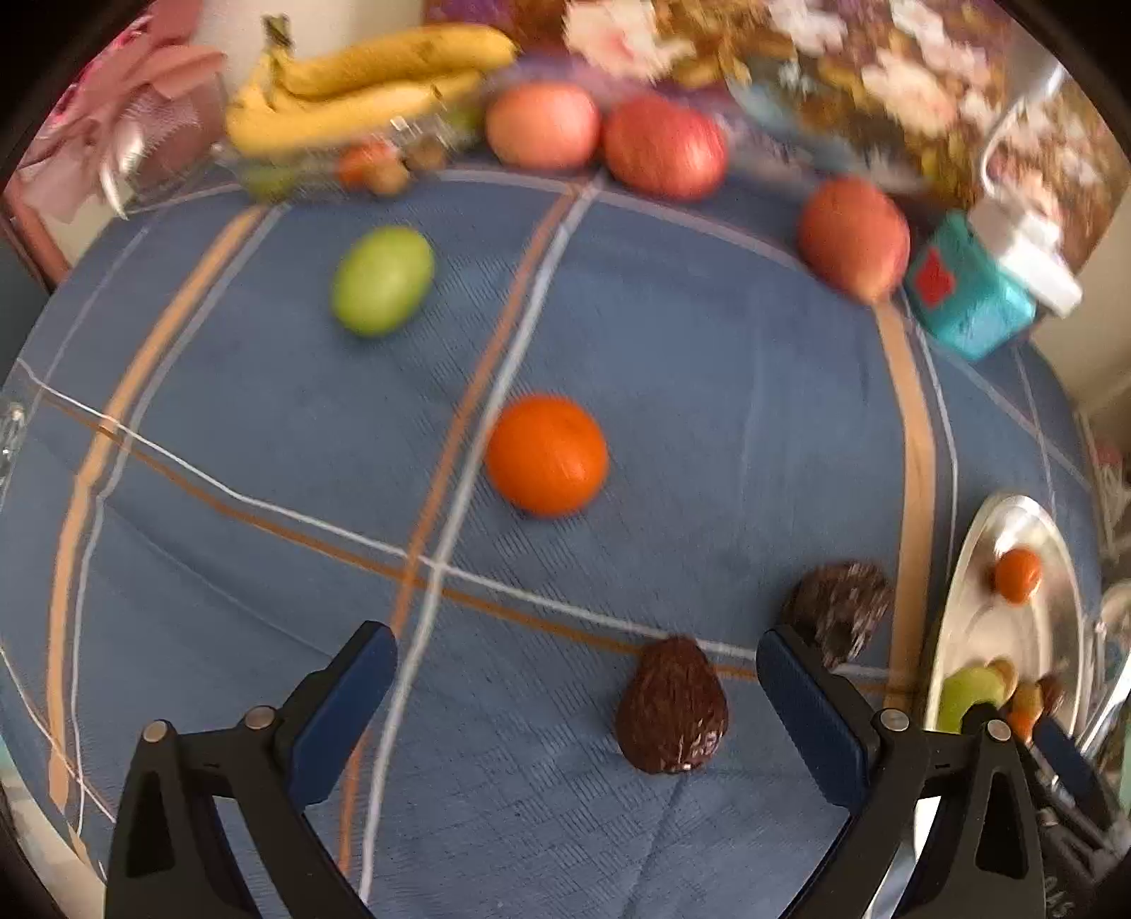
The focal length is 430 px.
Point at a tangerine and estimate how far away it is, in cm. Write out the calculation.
Location: (548, 454)
Edge pixels: (493, 428), (602, 483)
Size in the image = sqrt((602 - 493)**2 + (483 - 428)**2) = 122 px
Real size ~ 3.8 cm
Depth = focal length * real size / size in the image = 430 * 3.8 / 122 = 13.4 cm
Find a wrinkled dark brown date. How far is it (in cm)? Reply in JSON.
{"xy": [673, 706], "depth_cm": 11.2}
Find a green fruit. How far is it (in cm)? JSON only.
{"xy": [382, 282], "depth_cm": 14.5}
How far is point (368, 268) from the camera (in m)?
0.141
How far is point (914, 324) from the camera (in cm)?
21.3
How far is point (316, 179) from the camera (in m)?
0.184
